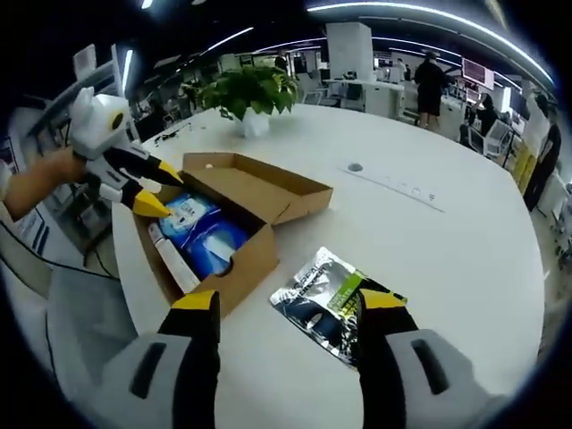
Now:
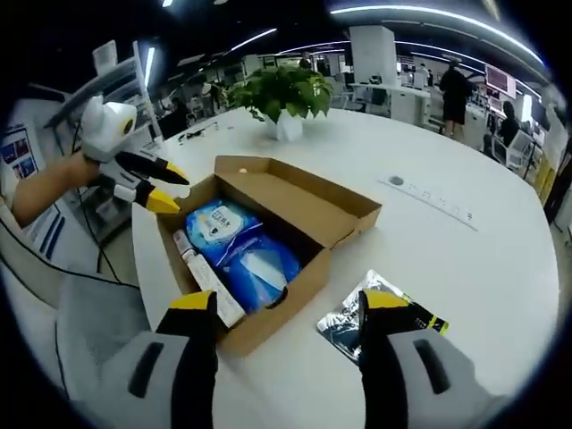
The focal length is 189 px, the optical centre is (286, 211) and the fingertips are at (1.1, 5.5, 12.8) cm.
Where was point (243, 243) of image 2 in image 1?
[206, 229]
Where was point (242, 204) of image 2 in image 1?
[206, 195]
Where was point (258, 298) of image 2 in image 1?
[213, 271]
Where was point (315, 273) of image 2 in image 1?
[262, 248]
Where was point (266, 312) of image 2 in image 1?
[216, 280]
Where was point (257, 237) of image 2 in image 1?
[218, 222]
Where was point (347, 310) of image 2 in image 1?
[299, 285]
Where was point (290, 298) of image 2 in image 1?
[238, 268]
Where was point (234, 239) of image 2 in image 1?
[196, 224]
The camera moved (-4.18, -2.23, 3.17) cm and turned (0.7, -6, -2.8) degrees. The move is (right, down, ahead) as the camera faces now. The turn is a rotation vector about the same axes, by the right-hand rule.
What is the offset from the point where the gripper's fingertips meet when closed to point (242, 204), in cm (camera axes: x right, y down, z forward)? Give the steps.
In image 1: (206, 195)
Lens distortion: too large to triangulate
Depth ≈ 32.5 cm
Right of the camera ≈ -7.8 cm
Down from the camera ≈ -1.2 cm
Offset = (right, down, depth) - fingertips = (-7.8, -1.2, 32.5) - (1.1, 5.5, 12.8) = (-8.9, -6.7, 19.7) cm
Would closing now pinch that exact spot? no
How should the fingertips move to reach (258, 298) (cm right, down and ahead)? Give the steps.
In image 1: (213, 271)
Lens distortion: small
Corrected for the turn = (213, 271) rotated by (-0.7, 6, 2.8) degrees = (232, 268)
Disparity in y = 268 - 298 = -30 px
Pixels from centre = 268 - 211 = 57 px
Depth = (focal length × move down - pixels from centre × move ahead) / disparity = (189 × (-2.23) - 57 × 3.17) / (-30) = (-421.47 - 180.69) / (-30) = -602.16 / (-30) = 20.1 cm
Right of the camera ≈ -3.3 cm
Down from the camera ≈ 10.1 cm
Offset = (right, down, depth) - fingertips = (-3.3, 10.1, 20.1) - (1.1, 5.5, 12.8) = (-4.4, 4.6, 7.3) cm
Would closing now pinch that exact spot? no
